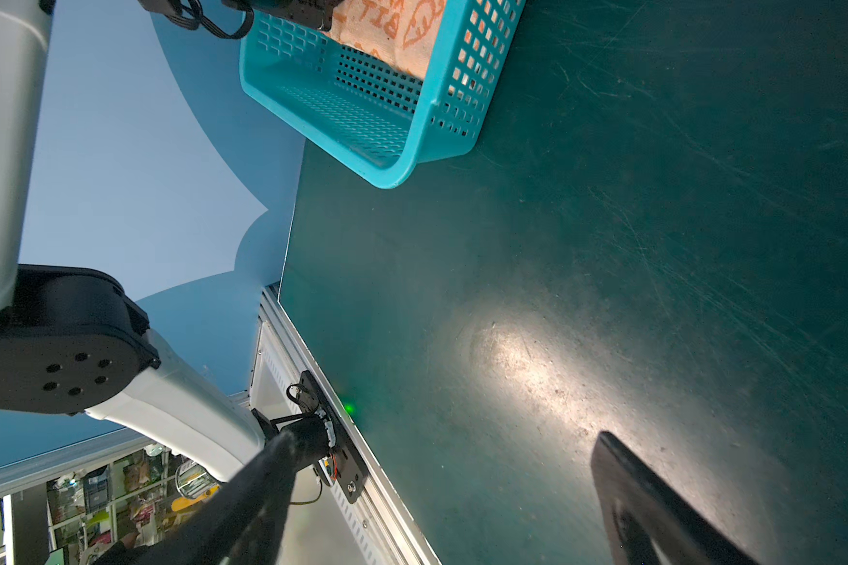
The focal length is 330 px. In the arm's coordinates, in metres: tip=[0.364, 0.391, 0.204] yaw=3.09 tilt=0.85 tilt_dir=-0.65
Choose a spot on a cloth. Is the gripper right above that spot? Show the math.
Cloth: pixel (389, 29)
Where the gripper would land: (611, 339)
Error right in the picture ≈ -0.191 m
Error up in the picture ≈ 0.270 m
Picture right, in the arm's axes = (cos(yaw), sin(yaw)) = (cos(3.09), sin(3.09)) = (-0.999, 0.052)
Picture up, in the arm's axes = (-sin(yaw), cos(yaw)) = (-0.052, -0.999)
Move = error right × picture right + error up × picture up = -0.191 × (-0.999, 0.052) + 0.270 × (-0.052, -0.999) = (0.177, -0.280) m
New position = tip + move = (0.364, 0.391) + (0.177, -0.280) = (0.541, 0.111) m
Length of the move = √(0.177² + (-0.280)²) = 0.331 m
Lined up (within 0.02 m)? 0.331 ≥ 0.02, so no
